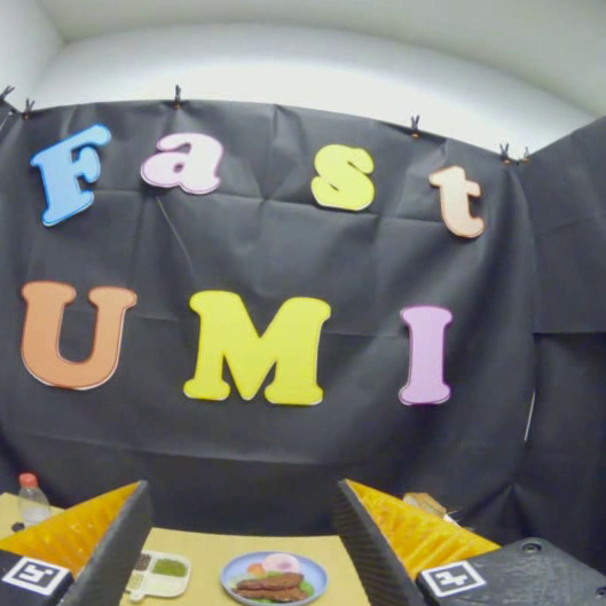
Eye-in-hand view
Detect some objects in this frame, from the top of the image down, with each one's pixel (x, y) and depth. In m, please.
- pink letter: [189, 162]; 0.907 m
- blue letter: [61, 165]; 0.867 m
- yellow letter: [343, 181]; 0.951 m
- orange letter: [456, 191]; 0.960 m
- orange letter: [46, 301]; 0.846 m
- yellow letter: [289, 345]; 0.920 m
- pink letter: [425, 384]; 0.946 m
- plastic bottle: [34, 508]; 0.498 m
- white divided sauce dish: [144, 580]; 0.503 m

